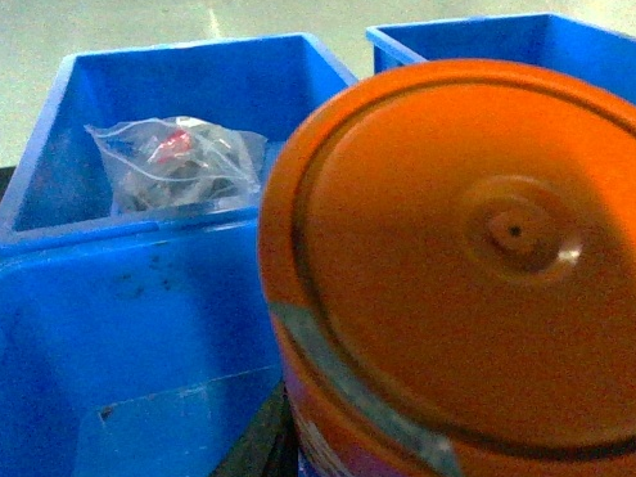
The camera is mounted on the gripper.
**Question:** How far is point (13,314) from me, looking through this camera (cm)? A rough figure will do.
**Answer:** 34 centimeters.

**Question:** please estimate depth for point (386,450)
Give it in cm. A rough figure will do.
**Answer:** 6 centimeters.

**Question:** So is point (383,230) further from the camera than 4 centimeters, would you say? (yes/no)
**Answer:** Yes.

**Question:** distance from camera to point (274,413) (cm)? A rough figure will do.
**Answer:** 8 centimeters.

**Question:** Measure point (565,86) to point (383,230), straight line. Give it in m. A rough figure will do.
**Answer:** 0.03 meters.

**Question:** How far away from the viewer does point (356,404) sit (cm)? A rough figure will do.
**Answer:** 6 centimeters.

